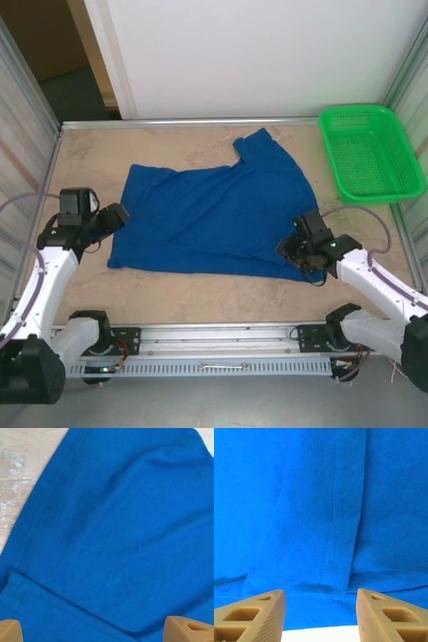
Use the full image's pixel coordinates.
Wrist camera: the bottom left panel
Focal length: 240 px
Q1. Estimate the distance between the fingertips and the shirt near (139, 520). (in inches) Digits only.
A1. 7.5

